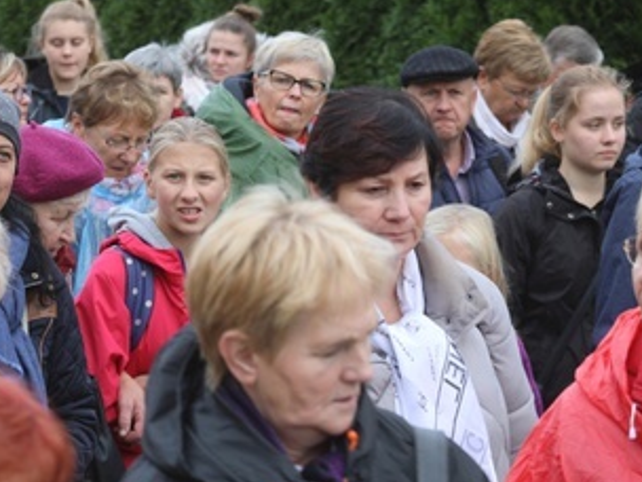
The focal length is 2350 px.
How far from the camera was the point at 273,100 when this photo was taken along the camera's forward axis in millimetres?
8864

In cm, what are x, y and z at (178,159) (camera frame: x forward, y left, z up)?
(712, 43, 25)

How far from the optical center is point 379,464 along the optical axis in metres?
3.85

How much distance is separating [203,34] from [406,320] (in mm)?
7712

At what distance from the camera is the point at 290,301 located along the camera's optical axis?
3.80 meters

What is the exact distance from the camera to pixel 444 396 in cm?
509

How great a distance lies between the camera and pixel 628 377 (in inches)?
186

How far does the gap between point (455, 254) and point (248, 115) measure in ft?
7.52

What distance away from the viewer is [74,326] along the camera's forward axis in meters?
6.27

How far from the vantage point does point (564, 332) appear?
25.7ft

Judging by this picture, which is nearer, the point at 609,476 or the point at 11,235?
the point at 609,476

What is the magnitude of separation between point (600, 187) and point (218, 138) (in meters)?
1.54

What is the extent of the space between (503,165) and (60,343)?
12.1 ft

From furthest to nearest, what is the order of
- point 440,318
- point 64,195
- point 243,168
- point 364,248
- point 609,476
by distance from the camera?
point 243,168
point 64,195
point 440,318
point 609,476
point 364,248

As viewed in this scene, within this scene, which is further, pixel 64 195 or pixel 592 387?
pixel 64 195

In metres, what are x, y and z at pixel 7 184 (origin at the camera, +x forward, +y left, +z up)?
(6.36, 0.85, 0.15)

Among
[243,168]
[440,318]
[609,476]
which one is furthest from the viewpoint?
[243,168]

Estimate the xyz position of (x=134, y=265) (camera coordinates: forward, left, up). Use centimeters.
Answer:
(685, 54, -7)

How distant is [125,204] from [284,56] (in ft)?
3.45

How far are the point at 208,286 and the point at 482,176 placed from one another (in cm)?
534

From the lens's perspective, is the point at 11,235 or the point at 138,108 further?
the point at 138,108

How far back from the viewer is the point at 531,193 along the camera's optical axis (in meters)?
8.06

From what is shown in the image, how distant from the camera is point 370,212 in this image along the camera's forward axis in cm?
525
